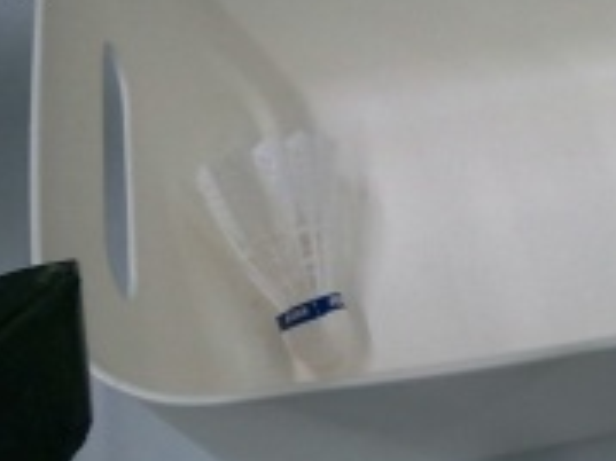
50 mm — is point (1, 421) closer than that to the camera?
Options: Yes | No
No
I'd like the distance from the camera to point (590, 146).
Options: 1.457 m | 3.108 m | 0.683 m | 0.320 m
0.320 m
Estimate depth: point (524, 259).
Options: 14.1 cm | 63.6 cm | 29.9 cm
29.9 cm
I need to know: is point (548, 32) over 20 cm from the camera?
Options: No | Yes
Yes
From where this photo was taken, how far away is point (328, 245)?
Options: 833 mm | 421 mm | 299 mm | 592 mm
299 mm
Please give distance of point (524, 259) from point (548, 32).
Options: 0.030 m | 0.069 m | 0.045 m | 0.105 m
0.105 m
